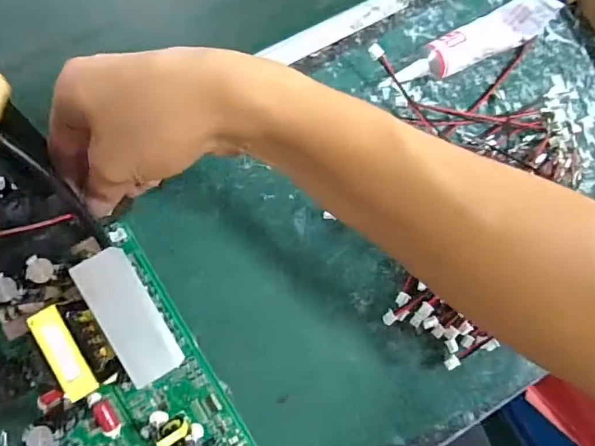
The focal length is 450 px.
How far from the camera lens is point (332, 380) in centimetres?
28.8

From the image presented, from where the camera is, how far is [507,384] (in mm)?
302

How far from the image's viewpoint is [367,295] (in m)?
0.295

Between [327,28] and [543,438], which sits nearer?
[327,28]

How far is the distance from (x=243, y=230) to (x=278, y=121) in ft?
0.413

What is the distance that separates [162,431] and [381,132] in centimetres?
20.5

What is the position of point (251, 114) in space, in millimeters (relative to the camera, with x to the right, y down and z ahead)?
(-19, -43, 178)

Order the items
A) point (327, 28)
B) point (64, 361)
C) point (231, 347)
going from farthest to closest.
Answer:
point (327, 28) → point (231, 347) → point (64, 361)

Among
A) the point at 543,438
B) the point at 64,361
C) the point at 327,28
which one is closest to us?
the point at 64,361

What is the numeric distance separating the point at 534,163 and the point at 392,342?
0.153 metres

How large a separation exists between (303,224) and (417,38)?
0.520 ft

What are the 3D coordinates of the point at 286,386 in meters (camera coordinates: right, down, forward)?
(-0.007, 0.104, 0.286)

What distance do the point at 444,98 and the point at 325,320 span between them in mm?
176

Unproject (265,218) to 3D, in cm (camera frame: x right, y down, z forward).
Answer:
(-2.1, -0.3, 29.4)

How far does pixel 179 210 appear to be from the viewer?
11.37 inches

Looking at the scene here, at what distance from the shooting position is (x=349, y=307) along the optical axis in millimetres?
294

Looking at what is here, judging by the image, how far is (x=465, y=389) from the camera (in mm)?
298

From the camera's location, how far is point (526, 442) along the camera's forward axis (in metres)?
0.489

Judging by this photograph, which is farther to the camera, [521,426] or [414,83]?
[521,426]

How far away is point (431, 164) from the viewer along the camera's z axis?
17.6cm

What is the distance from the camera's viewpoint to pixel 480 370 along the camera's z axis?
29.9 cm
